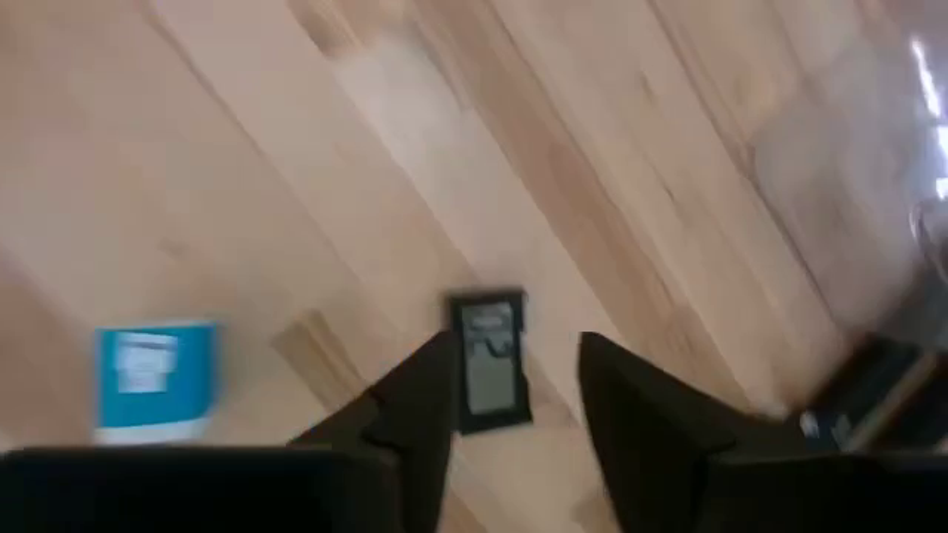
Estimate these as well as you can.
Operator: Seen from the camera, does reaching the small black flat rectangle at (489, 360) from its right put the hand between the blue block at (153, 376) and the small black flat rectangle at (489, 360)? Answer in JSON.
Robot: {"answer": "no"}
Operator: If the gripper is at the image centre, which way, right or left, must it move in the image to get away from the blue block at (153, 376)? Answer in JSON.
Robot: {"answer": "right"}
